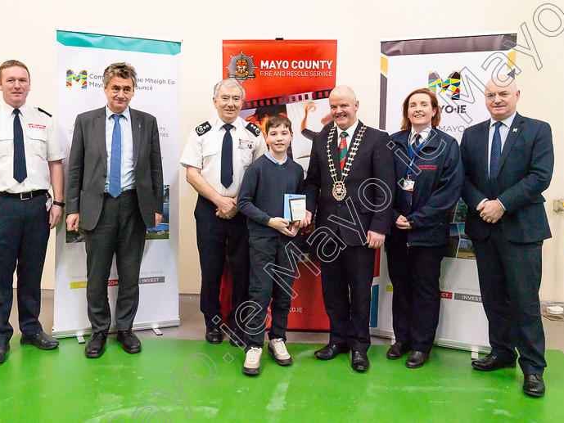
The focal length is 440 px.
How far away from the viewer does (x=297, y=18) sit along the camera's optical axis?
4212 millimetres

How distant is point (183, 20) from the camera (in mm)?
4189

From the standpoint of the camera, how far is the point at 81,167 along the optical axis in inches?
113

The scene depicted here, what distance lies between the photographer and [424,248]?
8.85 feet

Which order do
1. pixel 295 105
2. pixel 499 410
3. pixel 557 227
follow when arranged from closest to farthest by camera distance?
pixel 499 410 → pixel 295 105 → pixel 557 227

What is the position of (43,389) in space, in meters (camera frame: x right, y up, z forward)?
(-1.30, -0.97, 2.35)

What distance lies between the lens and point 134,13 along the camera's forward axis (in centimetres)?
416

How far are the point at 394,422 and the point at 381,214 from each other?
1.10 meters

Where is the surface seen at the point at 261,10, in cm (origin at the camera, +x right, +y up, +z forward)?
(-20, 192, 419)

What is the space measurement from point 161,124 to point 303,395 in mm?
2140

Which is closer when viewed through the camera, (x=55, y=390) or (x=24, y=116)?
(x=55, y=390)

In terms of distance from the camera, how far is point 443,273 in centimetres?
309

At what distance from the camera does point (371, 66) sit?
4.24m

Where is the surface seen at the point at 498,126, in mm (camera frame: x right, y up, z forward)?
(1265, 499, 2627)

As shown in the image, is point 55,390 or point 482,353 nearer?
point 55,390

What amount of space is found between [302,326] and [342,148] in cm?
150

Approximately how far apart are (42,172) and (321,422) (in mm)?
2268

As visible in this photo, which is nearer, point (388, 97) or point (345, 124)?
point (345, 124)

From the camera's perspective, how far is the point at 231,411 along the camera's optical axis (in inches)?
85.6

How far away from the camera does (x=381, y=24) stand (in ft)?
13.8

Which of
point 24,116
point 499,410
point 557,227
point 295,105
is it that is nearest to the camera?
point 499,410

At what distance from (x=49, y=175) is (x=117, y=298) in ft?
3.17

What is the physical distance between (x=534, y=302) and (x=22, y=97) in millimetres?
3290
